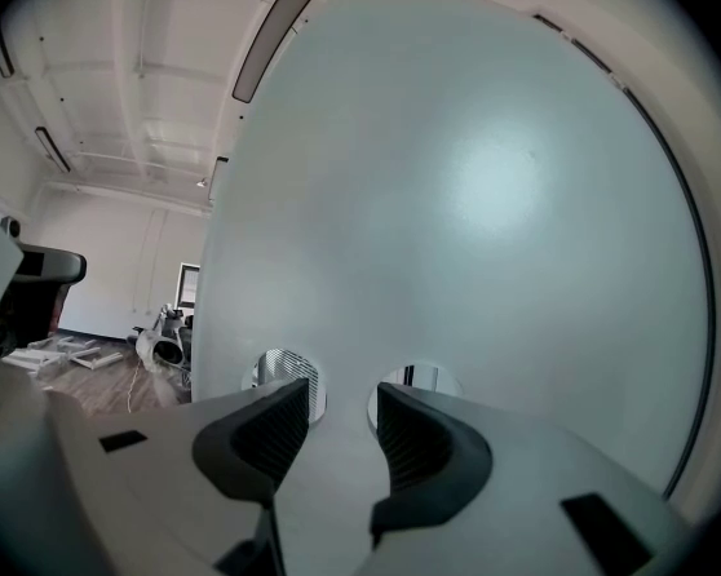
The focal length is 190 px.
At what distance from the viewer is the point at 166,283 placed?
9.475 feet

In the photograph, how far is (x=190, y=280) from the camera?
3418 mm

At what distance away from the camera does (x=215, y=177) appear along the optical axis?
2.17 meters

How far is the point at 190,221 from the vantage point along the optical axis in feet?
10.46

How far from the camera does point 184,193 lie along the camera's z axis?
2890 millimetres

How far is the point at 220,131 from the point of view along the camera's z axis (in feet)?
6.90

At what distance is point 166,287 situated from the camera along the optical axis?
2.89m
